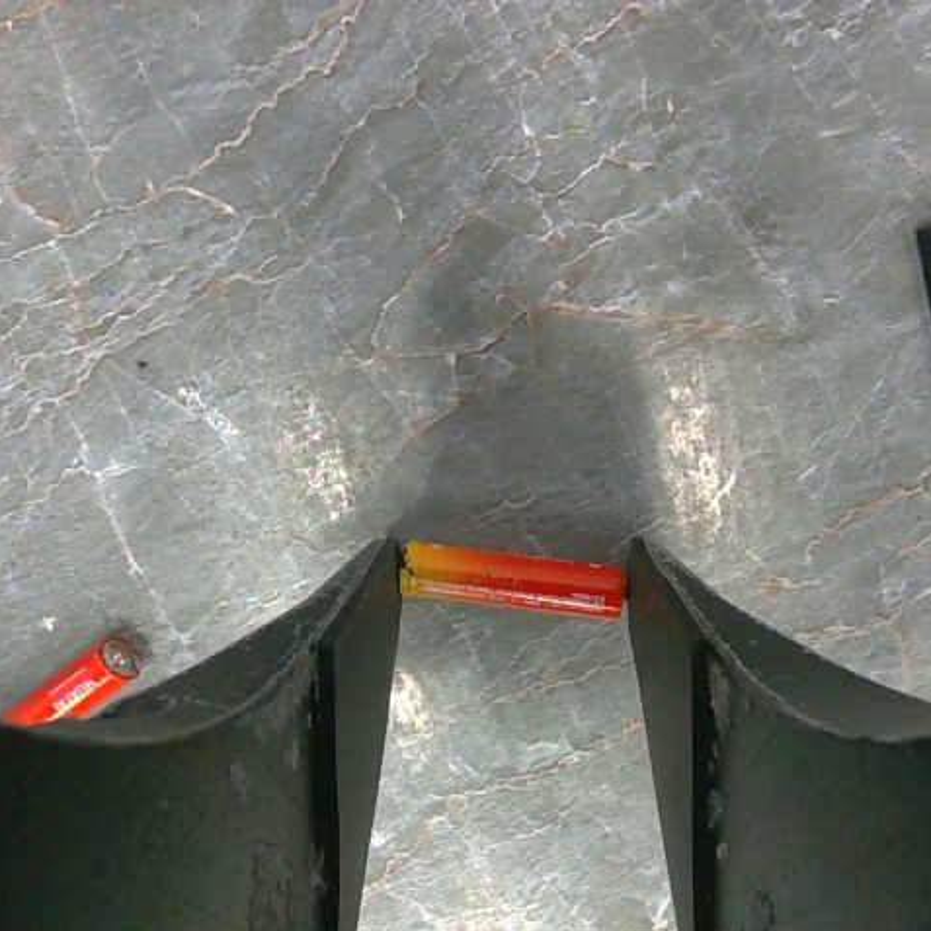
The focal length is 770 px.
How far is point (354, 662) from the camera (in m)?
0.104
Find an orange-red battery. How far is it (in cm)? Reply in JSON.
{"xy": [73, 693], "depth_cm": 14.9}
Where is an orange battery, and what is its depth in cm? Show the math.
Location: (463, 574)
Edge pixels: (510, 606), (516, 554)
Apparent size = √((516 − 510)² + (606 − 554)²) = 52 px
Actual size ≈ 1.0 cm
Depth = focal length × actual size / apparent size = 770 × 1.0 / 52 = 14.8 cm
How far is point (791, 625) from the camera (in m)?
0.155
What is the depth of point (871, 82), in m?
0.136
